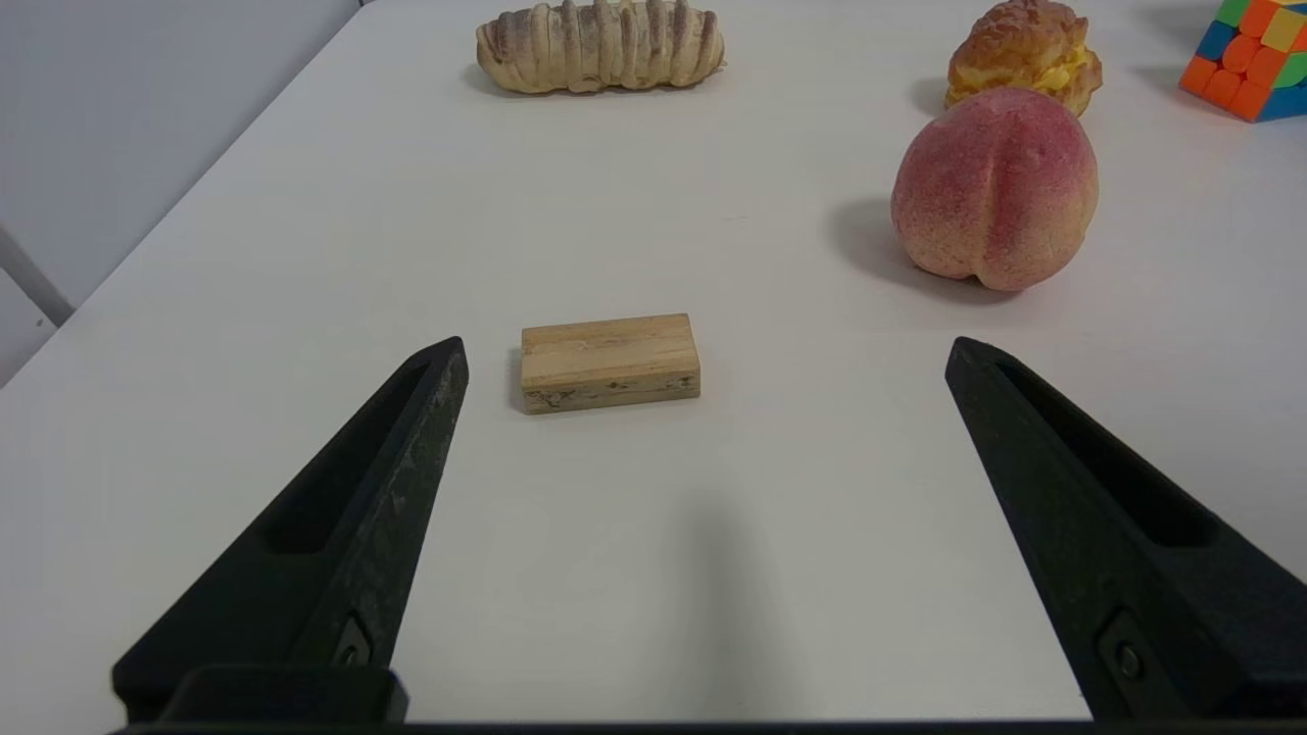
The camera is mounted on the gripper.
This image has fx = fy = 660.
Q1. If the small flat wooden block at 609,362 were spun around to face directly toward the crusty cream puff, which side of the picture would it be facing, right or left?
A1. Right

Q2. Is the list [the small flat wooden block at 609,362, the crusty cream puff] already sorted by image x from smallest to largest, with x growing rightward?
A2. Yes

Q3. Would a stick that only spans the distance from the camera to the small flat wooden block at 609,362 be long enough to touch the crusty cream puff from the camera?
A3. No

